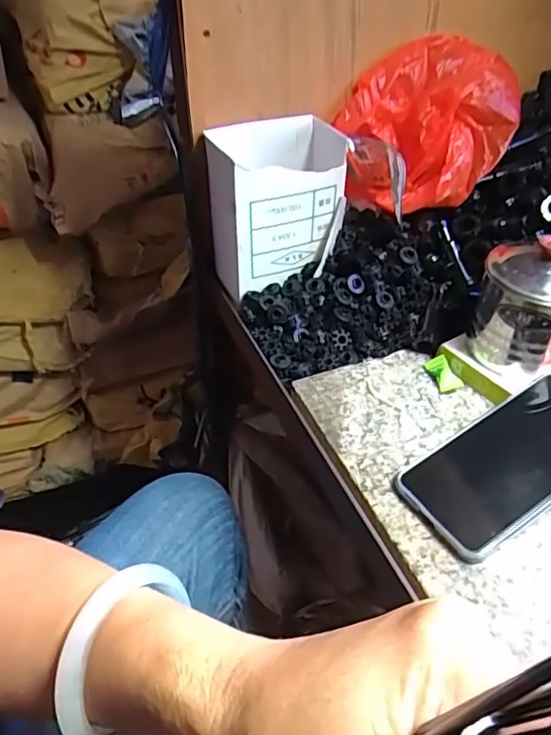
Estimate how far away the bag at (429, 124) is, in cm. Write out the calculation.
Edges: (332, 120), (520, 120)
Actual span ≈ 18.5 cm
Apparent span = 520 - 332 = 188 px
Focal length ≈ 550 px
Depth = focal length × actual span / apparent span = 550 × 18.5 / 188 = 54.1 cm
